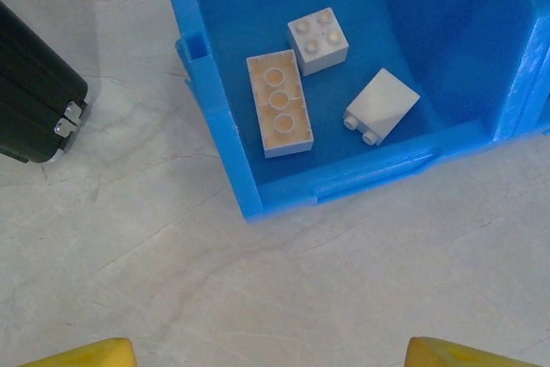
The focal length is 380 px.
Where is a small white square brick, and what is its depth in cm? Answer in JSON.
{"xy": [317, 39], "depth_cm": 24.8}
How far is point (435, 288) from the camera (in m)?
0.25
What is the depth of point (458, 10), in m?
0.20
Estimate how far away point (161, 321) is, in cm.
25.0
